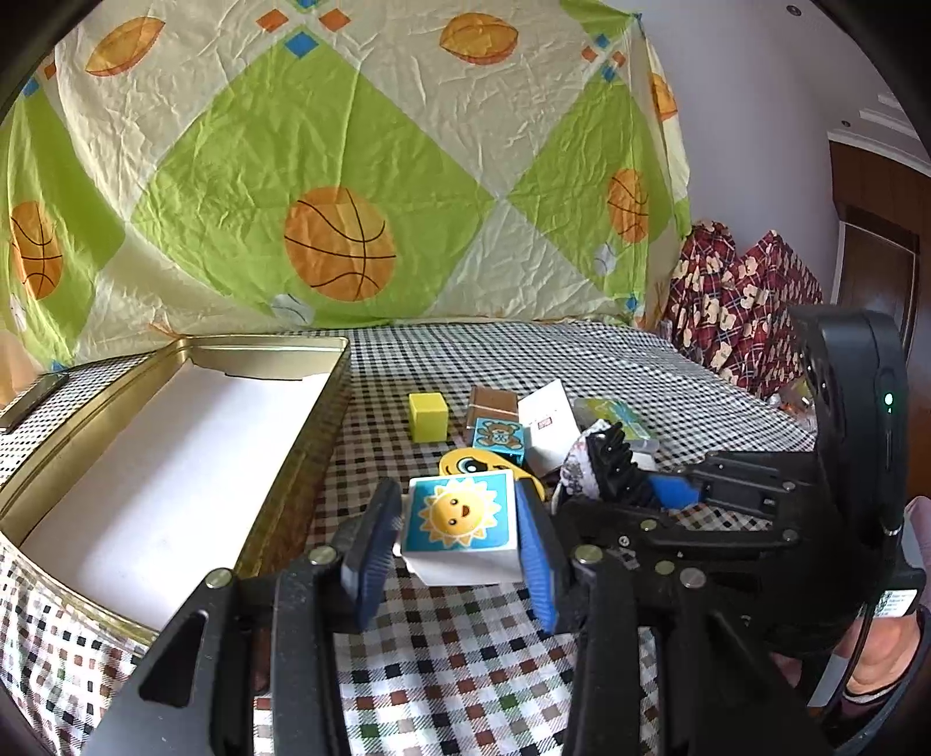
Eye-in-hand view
If the camera pans left, will the gold tray seen at (285, 521) drift toward the middle of the frame?
Answer:
yes
After exchanging the positions of the sun block seen at (460, 521) and the yellow face block seen at (428, 413), would the camera see the yellow face block seen at (428, 413) as the more distant of the two?
Answer:
no
